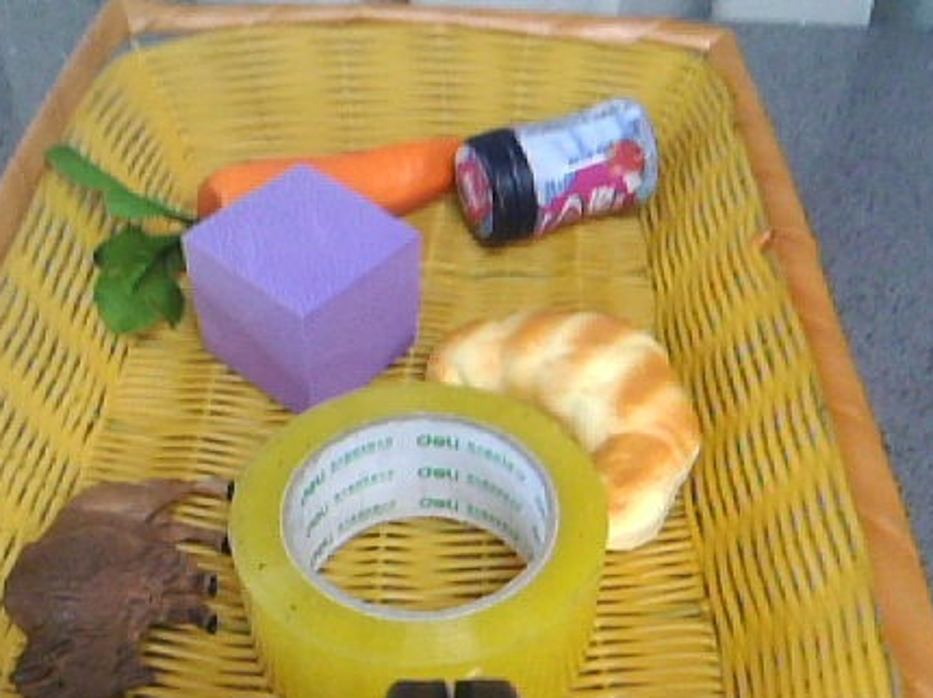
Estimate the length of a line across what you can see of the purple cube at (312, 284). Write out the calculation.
True size ≈ 9.0 cm
Edges: (207, 342), (415, 228)
Size in the image = √((415 − 207)² + (342 − 228)²) = 237 px
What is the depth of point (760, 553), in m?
0.332
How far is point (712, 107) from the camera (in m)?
0.466
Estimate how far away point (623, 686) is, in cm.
32.1
